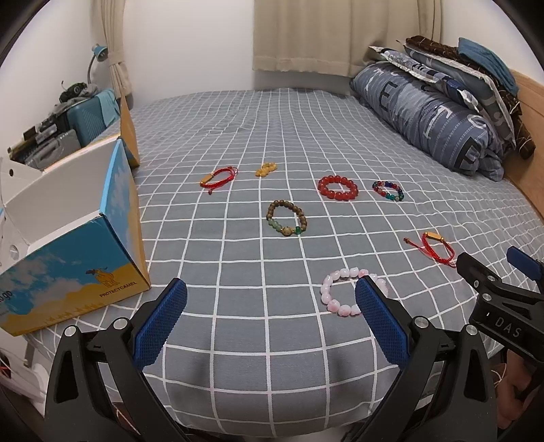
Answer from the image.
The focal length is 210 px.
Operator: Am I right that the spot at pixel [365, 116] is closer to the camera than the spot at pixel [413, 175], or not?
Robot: nope
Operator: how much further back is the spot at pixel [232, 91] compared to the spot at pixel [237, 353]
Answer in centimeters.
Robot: about 88cm
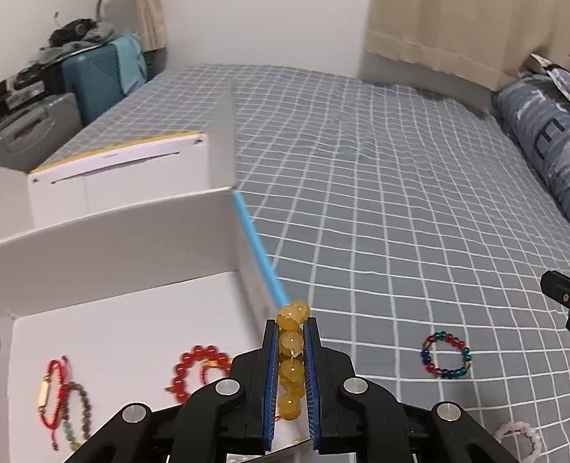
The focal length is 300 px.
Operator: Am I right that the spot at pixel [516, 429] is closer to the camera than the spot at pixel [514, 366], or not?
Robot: yep
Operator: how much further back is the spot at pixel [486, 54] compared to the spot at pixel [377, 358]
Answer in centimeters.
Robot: about 48cm
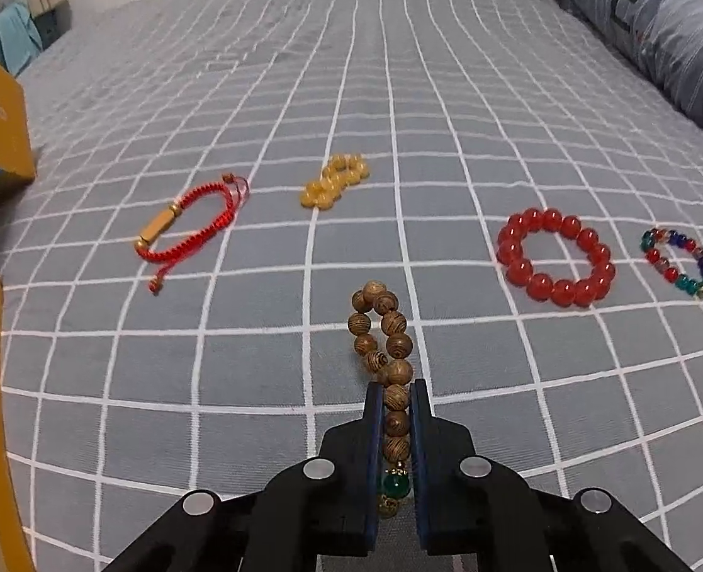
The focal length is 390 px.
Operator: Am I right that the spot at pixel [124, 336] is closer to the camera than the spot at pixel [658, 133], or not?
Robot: yep
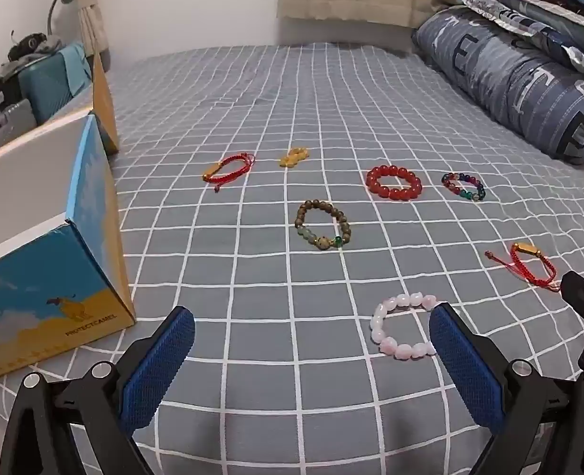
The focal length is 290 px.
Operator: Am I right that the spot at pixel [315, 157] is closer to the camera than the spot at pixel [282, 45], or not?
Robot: yep
